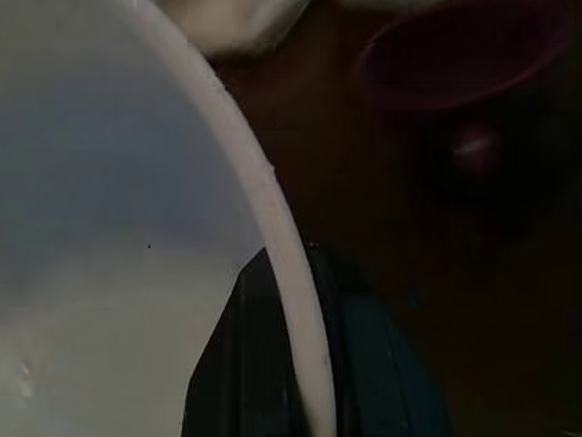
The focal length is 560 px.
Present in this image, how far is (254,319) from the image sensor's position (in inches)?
2.81

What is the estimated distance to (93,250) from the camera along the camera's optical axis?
0.410ft

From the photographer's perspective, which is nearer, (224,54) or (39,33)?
(39,33)

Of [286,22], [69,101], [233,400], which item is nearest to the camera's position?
[233,400]

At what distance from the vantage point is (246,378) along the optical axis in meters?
0.067

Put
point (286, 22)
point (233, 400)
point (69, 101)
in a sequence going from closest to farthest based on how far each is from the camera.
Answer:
point (233, 400) < point (69, 101) < point (286, 22)

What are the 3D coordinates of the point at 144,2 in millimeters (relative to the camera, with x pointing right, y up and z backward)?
(-18, 26, -65)

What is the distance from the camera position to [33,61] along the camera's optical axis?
9.7 centimetres

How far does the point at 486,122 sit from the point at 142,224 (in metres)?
0.159

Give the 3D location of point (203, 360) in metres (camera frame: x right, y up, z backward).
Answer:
(-0.011, -0.018, -0.072)

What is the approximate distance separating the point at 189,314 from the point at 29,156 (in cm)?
5.0

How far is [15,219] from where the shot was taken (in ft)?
0.427

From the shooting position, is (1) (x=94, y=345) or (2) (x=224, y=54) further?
(2) (x=224, y=54)

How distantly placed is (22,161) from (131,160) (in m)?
0.031

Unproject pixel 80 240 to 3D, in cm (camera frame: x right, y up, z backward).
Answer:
(-4.9, -0.5, -12.6)

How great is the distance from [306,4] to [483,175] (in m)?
0.301

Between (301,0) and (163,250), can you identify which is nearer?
(163,250)

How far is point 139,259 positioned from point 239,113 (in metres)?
0.061

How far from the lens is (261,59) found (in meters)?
0.448

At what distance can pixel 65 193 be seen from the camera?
121 millimetres

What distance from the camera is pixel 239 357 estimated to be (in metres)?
0.068

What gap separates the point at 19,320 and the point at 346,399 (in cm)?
10.6

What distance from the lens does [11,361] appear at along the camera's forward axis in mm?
143
